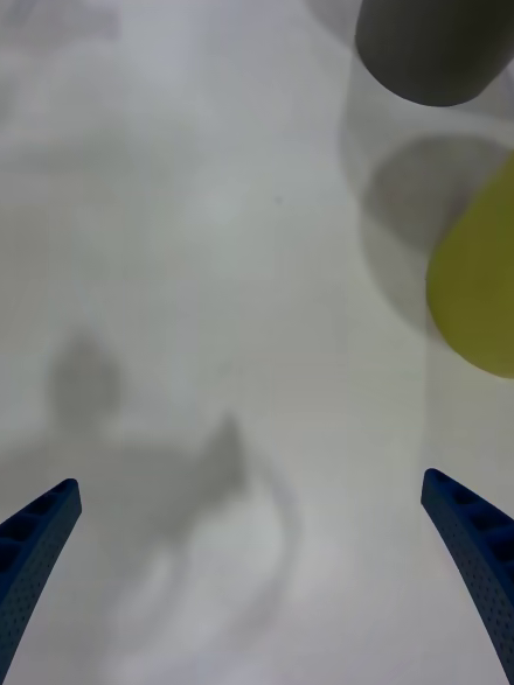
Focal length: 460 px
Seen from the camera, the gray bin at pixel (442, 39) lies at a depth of 40 cm.
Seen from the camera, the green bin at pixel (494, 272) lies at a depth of 31 cm.
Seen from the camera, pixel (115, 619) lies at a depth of 31 cm.
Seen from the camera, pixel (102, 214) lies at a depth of 39 cm.
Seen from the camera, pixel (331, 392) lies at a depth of 38 cm.
